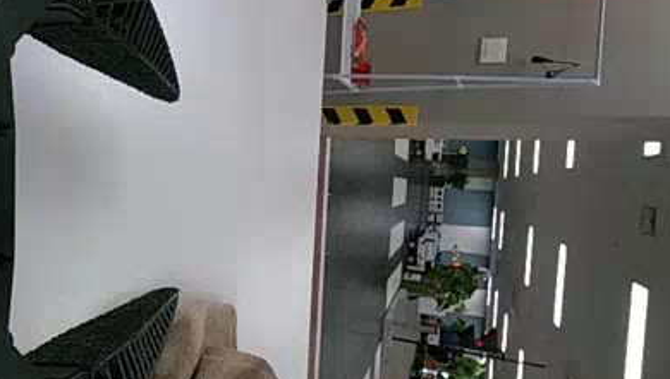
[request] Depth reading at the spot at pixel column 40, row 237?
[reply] 0.19m
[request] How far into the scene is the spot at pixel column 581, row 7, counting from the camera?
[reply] 1.81m
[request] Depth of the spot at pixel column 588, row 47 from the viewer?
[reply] 1.79m
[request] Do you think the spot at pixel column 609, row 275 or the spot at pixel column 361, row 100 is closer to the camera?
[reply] the spot at pixel column 361, row 100
